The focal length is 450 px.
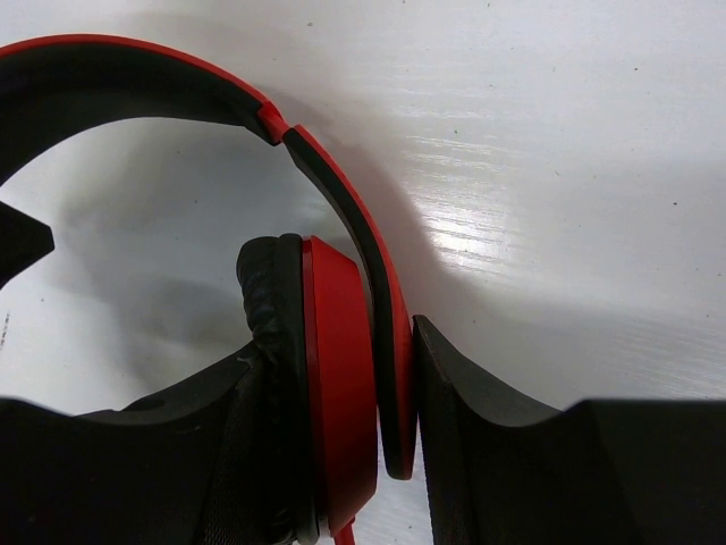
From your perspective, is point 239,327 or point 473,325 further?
point 239,327

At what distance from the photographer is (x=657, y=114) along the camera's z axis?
5.40 inches

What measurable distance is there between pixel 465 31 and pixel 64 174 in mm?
204

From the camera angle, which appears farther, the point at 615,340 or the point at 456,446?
the point at 615,340

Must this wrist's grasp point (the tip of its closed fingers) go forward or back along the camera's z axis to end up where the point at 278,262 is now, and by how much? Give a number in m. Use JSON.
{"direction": "back", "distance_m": 0.026}

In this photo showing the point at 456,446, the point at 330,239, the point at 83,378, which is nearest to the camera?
the point at 456,446

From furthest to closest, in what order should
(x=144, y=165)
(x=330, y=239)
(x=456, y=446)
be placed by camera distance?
(x=144, y=165)
(x=330, y=239)
(x=456, y=446)

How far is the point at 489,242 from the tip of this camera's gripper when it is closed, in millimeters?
55

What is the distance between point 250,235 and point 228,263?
17 millimetres

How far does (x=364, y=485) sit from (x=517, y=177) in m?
0.108

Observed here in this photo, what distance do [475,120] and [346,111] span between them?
50 mm

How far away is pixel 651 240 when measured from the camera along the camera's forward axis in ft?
0.459

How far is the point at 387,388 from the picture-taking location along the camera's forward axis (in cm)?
12.8

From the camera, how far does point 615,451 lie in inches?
1.33

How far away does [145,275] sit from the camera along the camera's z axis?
0.209 meters

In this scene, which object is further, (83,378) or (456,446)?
(83,378)

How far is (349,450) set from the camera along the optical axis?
0.111 m

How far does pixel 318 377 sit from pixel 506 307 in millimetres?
77

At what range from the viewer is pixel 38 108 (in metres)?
0.154

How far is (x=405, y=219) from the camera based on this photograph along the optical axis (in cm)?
16.6

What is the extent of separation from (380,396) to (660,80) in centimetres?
12.9

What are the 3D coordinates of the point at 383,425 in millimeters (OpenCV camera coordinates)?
(3, 45, 127)

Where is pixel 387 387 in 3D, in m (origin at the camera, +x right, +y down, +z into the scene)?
(0.004, 0.034, 0.128)

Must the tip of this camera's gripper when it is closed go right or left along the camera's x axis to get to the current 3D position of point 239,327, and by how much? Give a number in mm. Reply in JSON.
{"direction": "left", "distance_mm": 52}

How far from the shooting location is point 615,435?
3.4 centimetres

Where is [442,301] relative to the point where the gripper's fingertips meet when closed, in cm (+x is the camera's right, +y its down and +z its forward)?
(3.1, -0.7, 1.4)

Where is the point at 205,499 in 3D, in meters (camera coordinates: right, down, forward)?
(-0.027, 0.036, 0.070)
